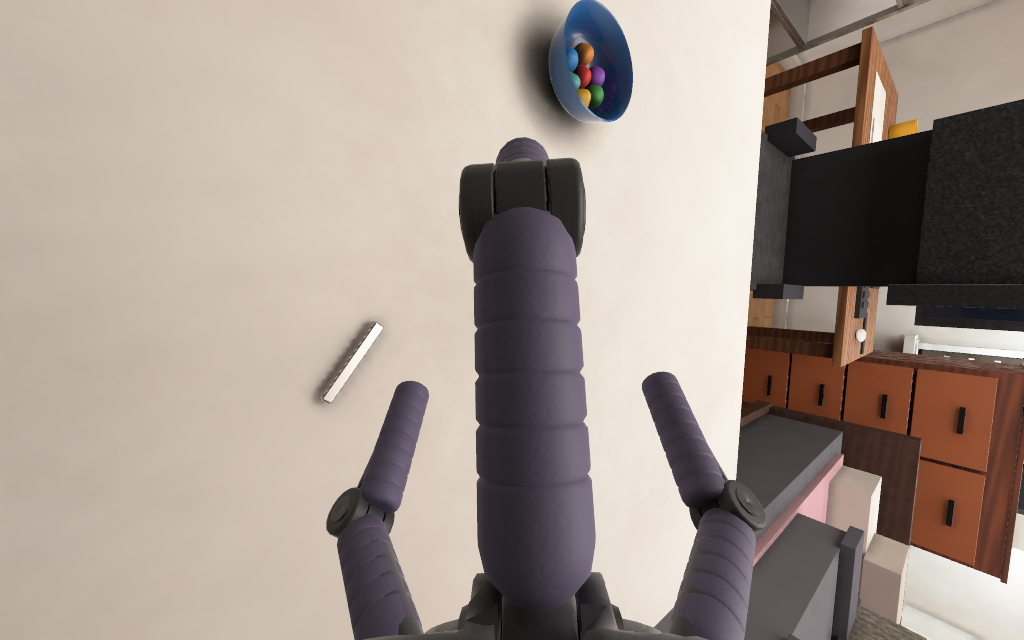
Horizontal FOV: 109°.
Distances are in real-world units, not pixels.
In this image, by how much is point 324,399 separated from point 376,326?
0.228ft

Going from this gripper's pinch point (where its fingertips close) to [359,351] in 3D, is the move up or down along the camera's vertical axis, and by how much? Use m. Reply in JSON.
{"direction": "down", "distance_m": 0.022}

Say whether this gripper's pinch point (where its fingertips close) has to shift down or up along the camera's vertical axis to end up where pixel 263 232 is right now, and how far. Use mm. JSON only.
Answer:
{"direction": "up", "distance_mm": 67}

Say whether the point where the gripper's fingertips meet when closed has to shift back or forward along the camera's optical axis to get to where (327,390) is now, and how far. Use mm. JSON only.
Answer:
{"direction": "forward", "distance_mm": 158}

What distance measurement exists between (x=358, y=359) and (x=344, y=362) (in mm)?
11

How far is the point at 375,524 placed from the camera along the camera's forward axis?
10.8 cm

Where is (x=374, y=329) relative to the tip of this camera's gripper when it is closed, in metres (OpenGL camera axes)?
(-0.123, -0.004, -0.177)

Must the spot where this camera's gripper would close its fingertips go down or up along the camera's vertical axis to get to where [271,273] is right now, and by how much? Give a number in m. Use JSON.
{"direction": "up", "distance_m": 0.038}

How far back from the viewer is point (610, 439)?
1.800ft

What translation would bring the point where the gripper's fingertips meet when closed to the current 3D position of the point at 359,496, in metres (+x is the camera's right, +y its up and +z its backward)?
(-0.054, -0.050, 0.020)

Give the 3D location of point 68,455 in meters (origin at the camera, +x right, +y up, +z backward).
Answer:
(-0.260, -0.079, -0.215)

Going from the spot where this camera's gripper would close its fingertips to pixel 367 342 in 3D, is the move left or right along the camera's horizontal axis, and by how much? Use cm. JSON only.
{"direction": "left", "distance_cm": 12.8}

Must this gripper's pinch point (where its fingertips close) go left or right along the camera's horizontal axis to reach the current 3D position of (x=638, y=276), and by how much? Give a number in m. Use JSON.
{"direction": "right", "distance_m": 0.188}

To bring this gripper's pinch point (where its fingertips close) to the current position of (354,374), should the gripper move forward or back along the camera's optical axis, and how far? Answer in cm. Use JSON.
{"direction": "forward", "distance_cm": 17.9}

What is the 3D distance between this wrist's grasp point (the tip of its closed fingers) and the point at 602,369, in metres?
0.415

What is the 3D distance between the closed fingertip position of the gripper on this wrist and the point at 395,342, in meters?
0.229

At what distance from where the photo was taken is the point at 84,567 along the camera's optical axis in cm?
22.2

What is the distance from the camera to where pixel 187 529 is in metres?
0.251

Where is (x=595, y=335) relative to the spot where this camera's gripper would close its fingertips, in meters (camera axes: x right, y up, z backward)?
(0.109, -0.018, -0.376)
